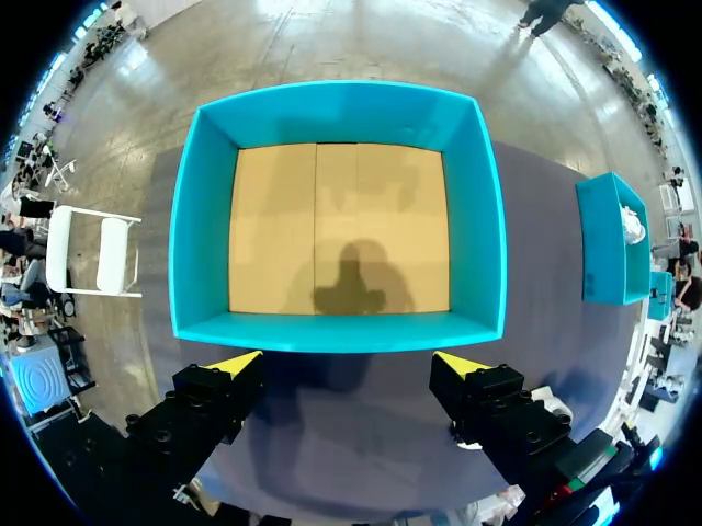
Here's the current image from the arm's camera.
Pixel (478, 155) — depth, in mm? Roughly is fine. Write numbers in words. two hundred twenty-eight millimetres
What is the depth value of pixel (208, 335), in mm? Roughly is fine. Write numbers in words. two hundred six millimetres
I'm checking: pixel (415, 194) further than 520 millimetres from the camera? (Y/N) N
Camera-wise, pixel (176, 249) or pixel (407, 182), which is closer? pixel (176, 249)
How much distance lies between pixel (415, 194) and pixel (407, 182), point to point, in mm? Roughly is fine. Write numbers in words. twenty-three millimetres
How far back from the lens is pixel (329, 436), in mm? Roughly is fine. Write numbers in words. three hundred forty-four millimetres
